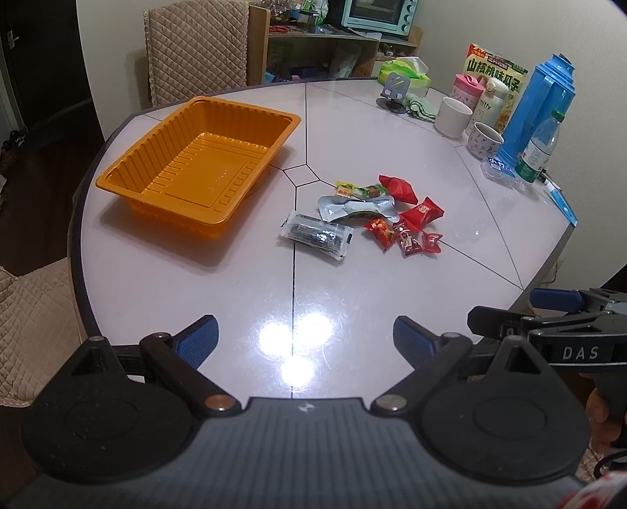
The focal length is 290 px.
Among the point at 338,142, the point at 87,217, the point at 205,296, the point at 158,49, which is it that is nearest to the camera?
the point at 205,296

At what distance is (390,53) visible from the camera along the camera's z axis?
1.263 m

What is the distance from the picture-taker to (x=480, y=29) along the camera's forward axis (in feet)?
2.888

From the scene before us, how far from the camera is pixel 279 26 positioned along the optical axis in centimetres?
96.4

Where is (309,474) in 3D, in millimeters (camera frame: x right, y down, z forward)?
(1, 40, 40)

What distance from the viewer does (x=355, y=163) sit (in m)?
0.508

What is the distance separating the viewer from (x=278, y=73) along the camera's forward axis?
129.1 cm

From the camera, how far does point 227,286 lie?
332 mm

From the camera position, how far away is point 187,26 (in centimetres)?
83.5

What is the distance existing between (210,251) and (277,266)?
8.8cm

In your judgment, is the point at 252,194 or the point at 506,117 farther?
the point at 506,117

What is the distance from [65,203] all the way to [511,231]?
6.570 feet

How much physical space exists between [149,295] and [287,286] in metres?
0.167

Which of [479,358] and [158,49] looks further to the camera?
[158,49]

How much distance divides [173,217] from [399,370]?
1.062ft

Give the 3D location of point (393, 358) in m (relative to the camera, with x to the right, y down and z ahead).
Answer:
(0.098, 0.126, 0.304)

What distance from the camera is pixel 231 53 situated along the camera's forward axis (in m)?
1.012

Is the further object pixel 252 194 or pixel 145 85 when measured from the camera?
pixel 145 85

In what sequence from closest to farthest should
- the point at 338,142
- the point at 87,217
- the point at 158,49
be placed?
1. the point at 87,217
2. the point at 338,142
3. the point at 158,49

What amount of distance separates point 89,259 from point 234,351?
24.2cm

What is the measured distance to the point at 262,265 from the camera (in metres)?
0.356

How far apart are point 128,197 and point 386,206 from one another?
1.143ft

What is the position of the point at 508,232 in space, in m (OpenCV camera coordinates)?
(0.387, -0.029, 0.465)
